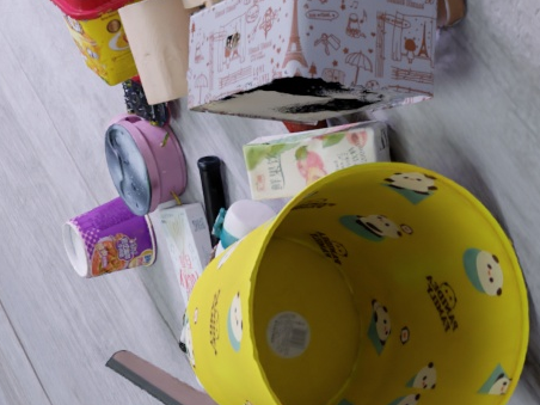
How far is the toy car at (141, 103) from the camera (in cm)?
130.6
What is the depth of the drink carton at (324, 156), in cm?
95.4
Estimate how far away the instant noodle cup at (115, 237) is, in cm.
150.0
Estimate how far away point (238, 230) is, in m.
1.139
